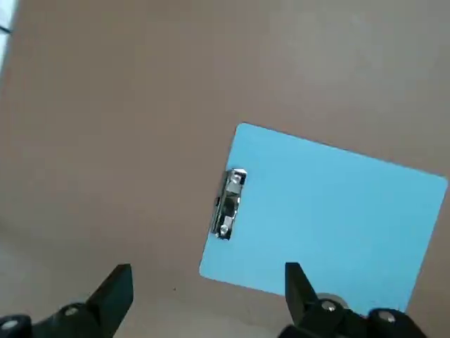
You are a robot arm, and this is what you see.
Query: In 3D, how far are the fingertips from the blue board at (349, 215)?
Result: 288 mm.
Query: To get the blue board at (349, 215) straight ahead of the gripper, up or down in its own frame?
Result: Down.
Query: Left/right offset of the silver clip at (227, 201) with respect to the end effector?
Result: Right: 10 mm.
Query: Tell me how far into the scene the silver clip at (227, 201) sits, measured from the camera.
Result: 371 mm.
